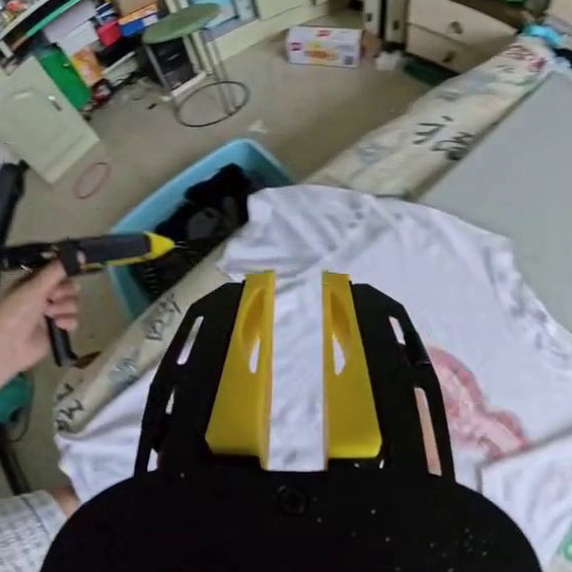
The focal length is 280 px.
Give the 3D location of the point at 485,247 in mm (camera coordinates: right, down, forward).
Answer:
(343, -66, 417)

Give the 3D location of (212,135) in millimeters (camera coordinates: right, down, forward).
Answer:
(-440, -884, 1520)

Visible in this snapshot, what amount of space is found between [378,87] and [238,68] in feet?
3.44

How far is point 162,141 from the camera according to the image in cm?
158.4

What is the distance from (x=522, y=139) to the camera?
492mm

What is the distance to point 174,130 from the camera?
1.60m

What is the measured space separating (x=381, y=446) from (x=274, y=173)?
3.090ft

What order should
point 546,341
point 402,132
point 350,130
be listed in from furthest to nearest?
point 350,130
point 402,132
point 546,341

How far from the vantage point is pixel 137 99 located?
6.065 ft

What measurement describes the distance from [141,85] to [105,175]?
1.06 metres

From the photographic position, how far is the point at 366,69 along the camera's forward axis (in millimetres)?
1567

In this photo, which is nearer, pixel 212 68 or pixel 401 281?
pixel 401 281

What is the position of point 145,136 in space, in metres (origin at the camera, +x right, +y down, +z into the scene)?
(-0.954, -0.999, 1.641)

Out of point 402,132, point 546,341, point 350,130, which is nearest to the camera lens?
point 546,341

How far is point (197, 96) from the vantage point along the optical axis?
170.1 cm

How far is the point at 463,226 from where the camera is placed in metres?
0.43

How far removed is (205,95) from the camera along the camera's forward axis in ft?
5.54

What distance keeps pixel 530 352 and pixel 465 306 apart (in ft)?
0.47

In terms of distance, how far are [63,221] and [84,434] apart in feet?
5.45

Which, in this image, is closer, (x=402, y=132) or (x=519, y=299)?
(x=519, y=299)

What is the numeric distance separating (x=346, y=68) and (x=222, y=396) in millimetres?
2189

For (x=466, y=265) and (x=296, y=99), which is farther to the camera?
(x=296, y=99)

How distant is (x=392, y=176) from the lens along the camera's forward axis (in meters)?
0.54
